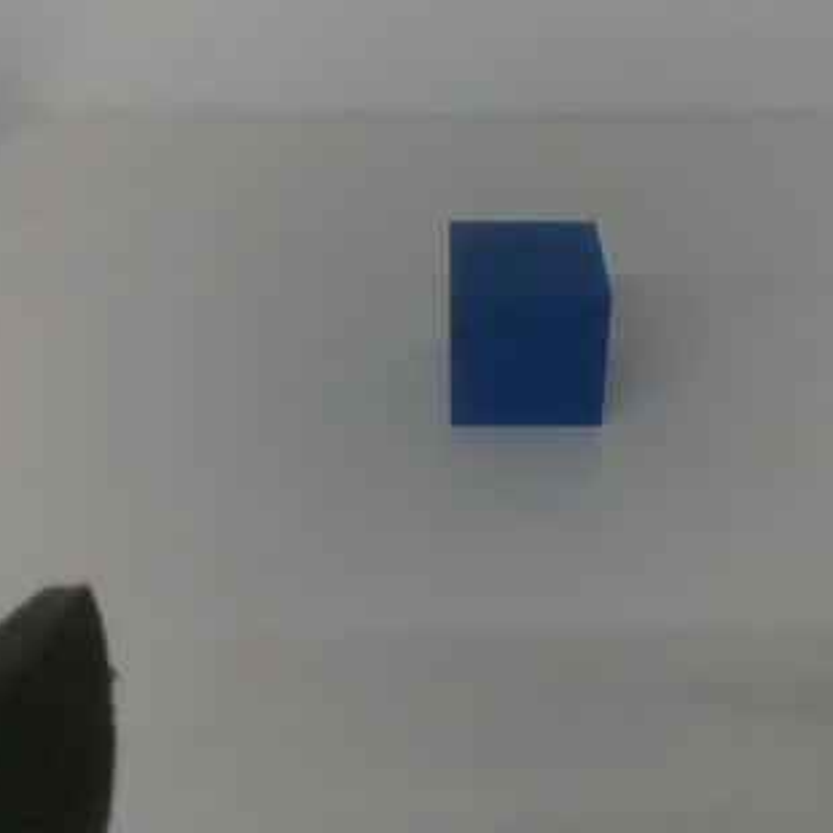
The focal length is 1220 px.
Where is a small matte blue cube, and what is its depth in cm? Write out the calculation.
Location: (533, 291)
Opposite edges: (530, 224), (530, 423)
Span in the image = 423 - 224 = 199 px
Real span ~ 6.6 cm
Distance from the camera = focal length * real span / span in the image = 1220 * 6.6 / 199 = 40.5 cm
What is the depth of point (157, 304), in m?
0.466
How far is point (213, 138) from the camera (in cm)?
60.7
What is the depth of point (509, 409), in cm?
39.2
